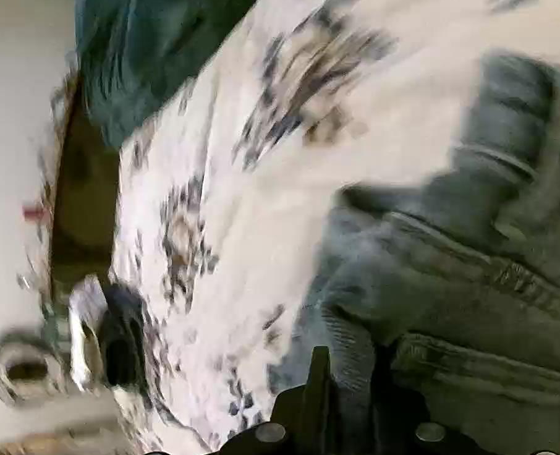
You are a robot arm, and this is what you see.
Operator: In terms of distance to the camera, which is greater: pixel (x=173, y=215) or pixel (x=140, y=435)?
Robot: pixel (x=140, y=435)
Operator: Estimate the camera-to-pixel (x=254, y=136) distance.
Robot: 0.454 m
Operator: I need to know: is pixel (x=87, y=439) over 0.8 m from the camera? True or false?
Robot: true
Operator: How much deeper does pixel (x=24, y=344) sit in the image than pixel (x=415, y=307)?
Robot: 1.548 m
